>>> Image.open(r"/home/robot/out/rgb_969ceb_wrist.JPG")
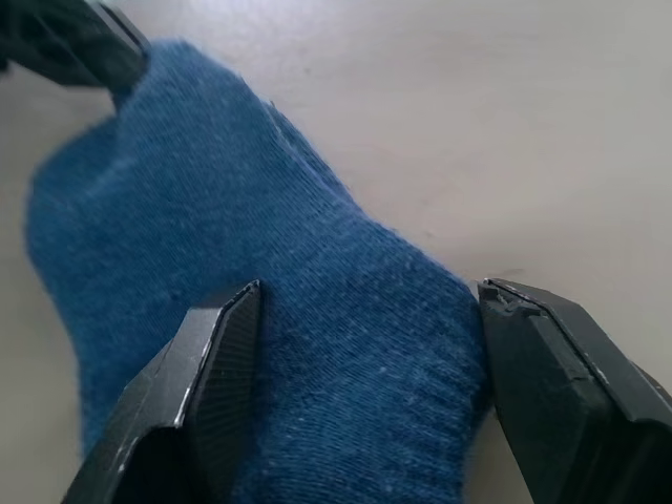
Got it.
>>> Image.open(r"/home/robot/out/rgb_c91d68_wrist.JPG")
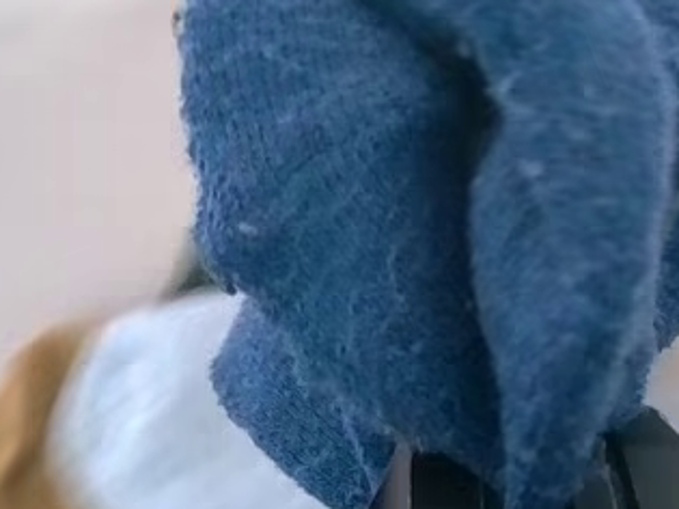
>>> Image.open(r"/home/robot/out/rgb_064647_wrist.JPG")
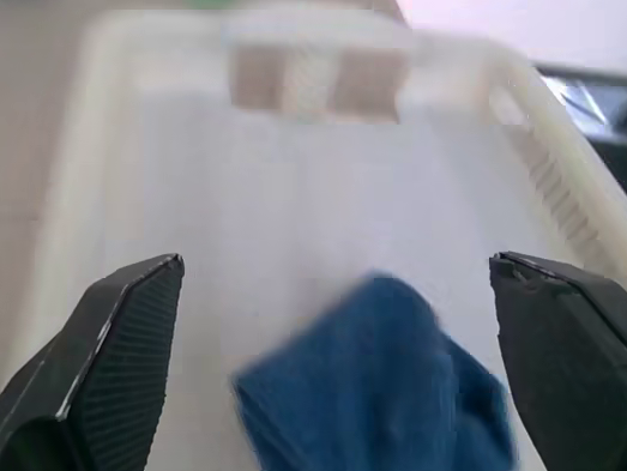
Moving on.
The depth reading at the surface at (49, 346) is 6.4 cm.
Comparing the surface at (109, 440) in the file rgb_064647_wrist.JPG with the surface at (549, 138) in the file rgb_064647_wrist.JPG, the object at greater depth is the surface at (549, 138) in the file rgb_064647_wrist.JPG.
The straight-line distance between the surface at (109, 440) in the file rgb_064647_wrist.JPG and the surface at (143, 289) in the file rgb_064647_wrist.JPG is 2.3 cm.
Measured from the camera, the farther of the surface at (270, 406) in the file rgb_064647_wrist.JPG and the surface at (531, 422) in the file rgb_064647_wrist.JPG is the surface at (270, 406) in the file rgb_064647_wrist.JPG.
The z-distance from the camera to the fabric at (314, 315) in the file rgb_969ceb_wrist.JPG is 9.5 cm.
